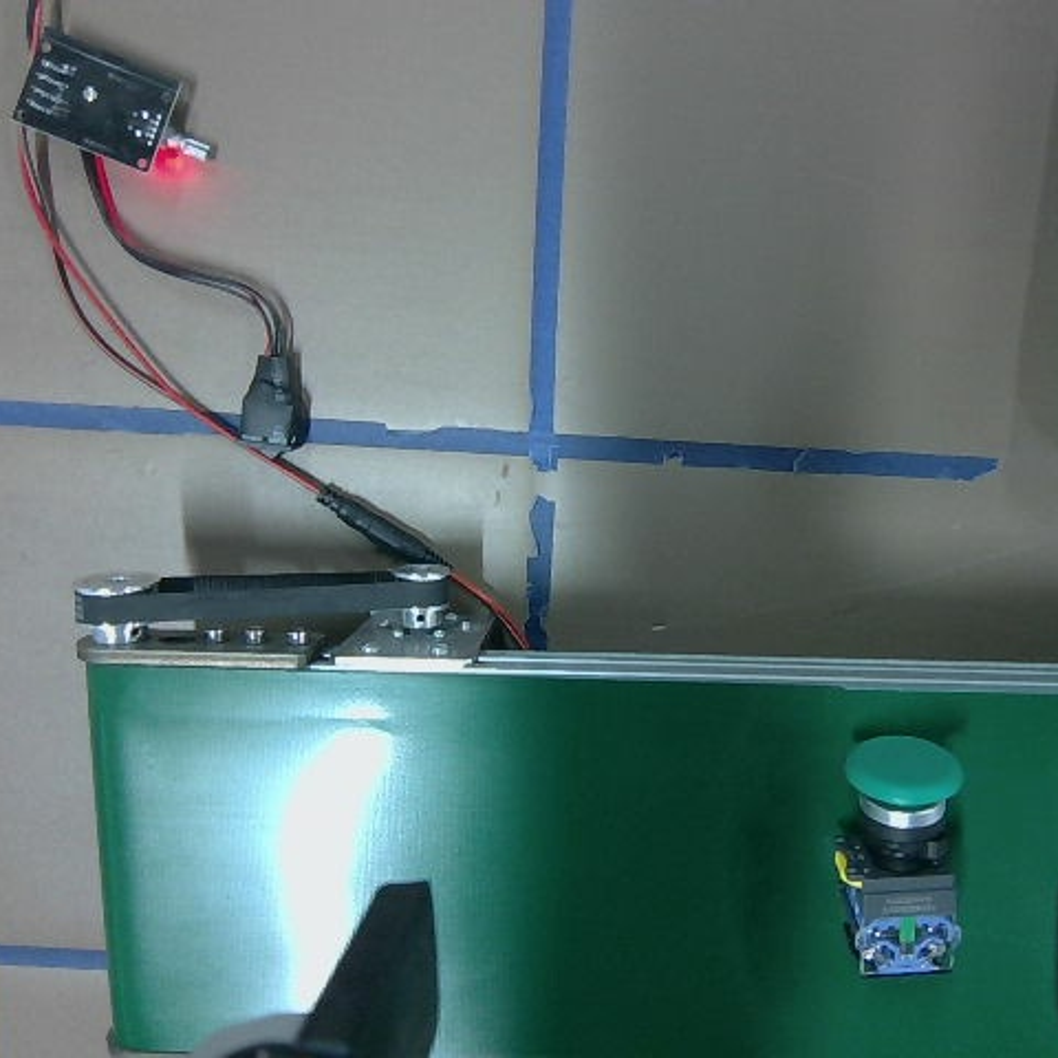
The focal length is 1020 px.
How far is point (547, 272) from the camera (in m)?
0.40
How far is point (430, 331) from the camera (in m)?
0.40
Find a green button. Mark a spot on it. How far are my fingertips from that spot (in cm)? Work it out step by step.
Where the fingertips would meet: at (737, 899), depth ~ 16.0 cm
Green button: at (895, 770), depth ~ 34.7 cm
Forward = object depth - fingertip depth = 34.7 - 16.0 = 18.7 cm
Right of the fingertips ~ 6.8 cm
Down from the fingertips ~ 2.3 cm
Straight-line distance = sqrt(forward**2 + right**2 + down**2) = sqrt(18.7**2 + 6.8**2 + 2.3**2) = 20.0 cm
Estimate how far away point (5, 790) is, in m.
0.43
